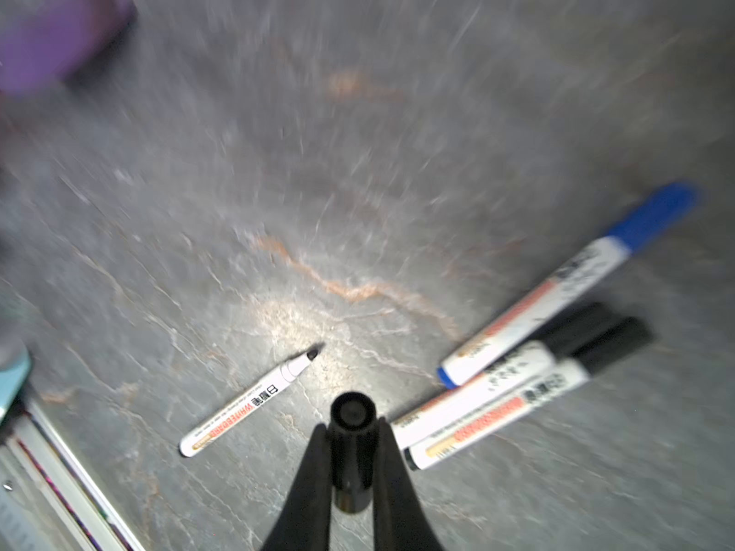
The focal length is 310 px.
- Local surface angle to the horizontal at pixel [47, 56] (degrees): 16 degrees
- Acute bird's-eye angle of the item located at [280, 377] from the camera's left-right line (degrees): 37 degrees
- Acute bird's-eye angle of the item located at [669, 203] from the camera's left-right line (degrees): 42 degrees
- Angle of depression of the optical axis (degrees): 77 degrees
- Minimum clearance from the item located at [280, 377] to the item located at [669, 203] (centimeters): 7.0 centimetres
